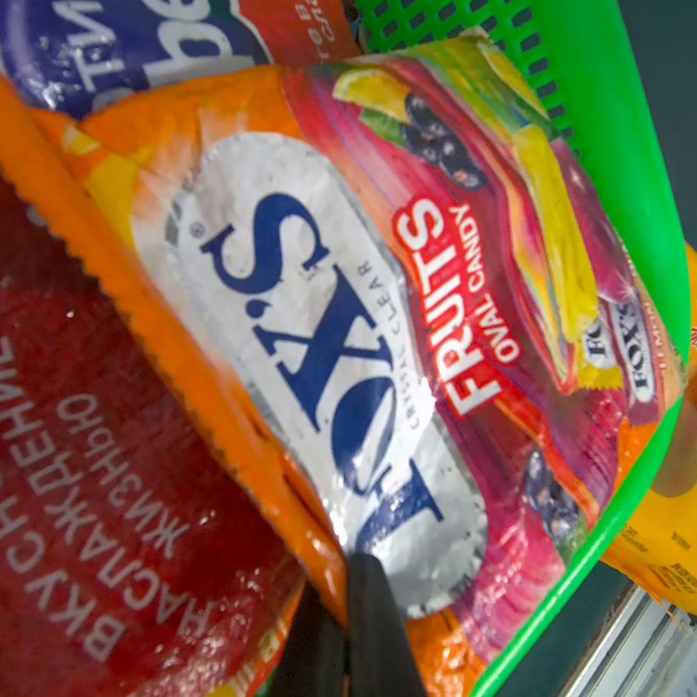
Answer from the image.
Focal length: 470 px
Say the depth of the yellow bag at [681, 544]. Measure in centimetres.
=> 20.4
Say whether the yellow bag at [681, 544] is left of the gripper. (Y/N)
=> N
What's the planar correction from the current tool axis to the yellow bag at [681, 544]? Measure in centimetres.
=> right by 14.4, then down by 8.7
